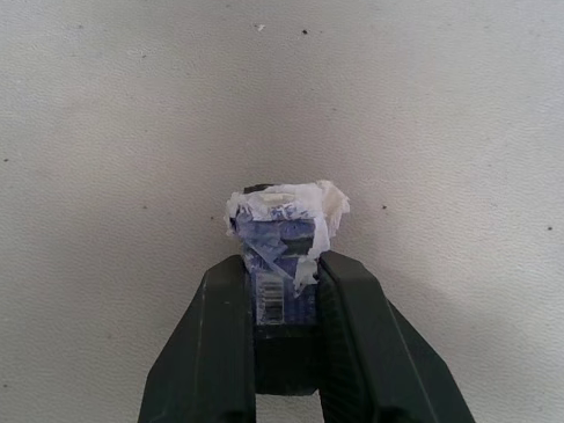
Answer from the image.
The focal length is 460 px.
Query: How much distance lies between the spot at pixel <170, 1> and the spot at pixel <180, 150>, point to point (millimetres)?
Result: 42 mm
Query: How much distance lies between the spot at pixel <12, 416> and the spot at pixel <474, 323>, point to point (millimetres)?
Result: 100 mm
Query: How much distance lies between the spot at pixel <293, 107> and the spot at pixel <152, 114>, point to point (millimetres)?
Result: 34 mm
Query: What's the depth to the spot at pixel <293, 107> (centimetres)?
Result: 11.2 cm
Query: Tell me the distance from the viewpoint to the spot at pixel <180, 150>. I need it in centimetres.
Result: 10.7 cm
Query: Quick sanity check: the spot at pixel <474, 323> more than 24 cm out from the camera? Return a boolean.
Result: false
